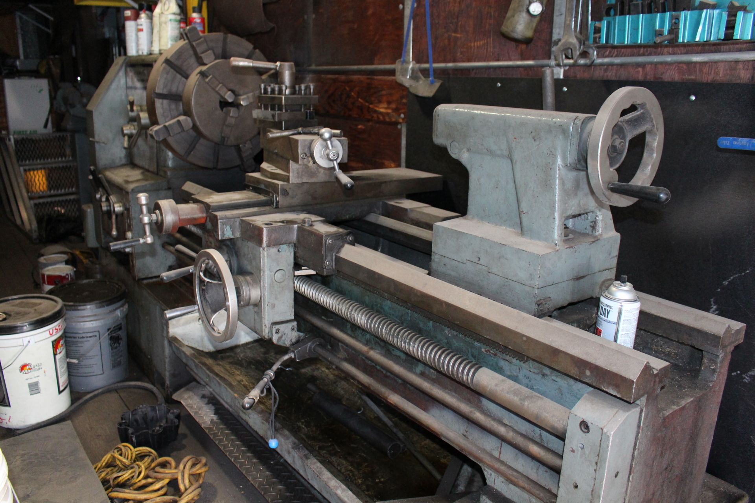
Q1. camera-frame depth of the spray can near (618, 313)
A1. 5.6 ft.

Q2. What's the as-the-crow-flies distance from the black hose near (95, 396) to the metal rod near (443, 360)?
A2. 5.4 ft.

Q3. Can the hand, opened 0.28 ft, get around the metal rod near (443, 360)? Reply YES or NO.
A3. YES.

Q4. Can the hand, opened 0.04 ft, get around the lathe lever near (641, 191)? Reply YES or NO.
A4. NO.

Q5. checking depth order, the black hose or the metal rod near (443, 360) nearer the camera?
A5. The metal rod.

